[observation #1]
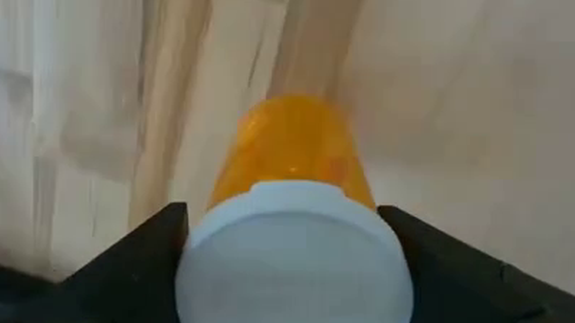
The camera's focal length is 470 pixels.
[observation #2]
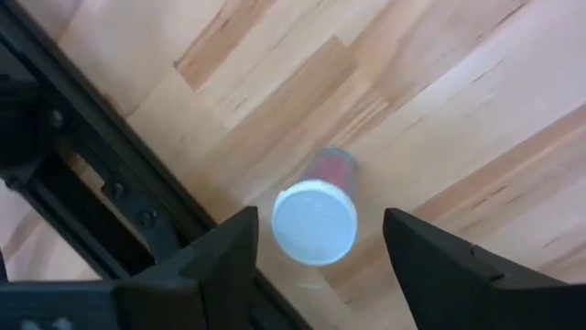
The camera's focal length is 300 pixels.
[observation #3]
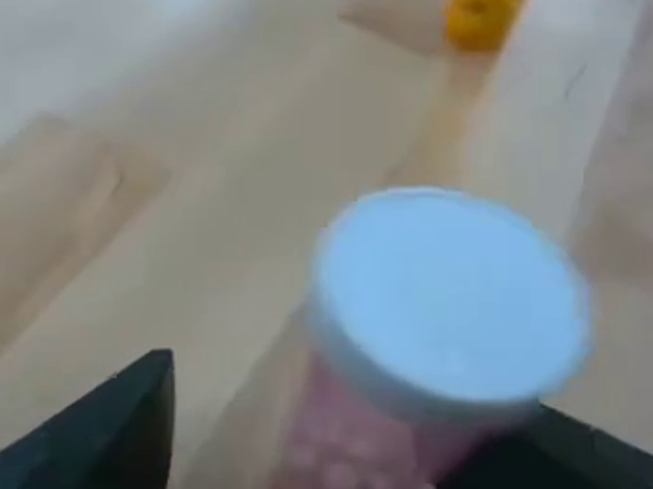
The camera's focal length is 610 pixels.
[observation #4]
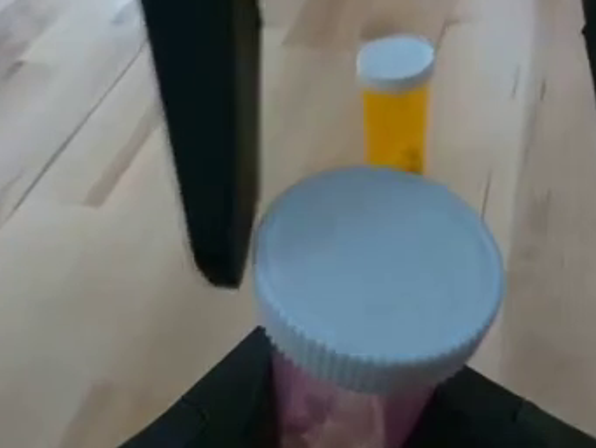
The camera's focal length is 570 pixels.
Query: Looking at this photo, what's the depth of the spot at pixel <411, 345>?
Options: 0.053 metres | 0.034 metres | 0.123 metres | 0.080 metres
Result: 0.053 metres
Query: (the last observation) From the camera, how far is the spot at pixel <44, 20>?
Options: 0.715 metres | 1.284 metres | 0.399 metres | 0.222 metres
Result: 0.399 metres
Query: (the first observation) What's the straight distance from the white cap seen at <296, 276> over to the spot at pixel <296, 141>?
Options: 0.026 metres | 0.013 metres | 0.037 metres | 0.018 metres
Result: 0.037 metres
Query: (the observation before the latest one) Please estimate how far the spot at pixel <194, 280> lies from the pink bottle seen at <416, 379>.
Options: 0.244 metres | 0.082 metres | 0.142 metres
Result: 0.082 metres
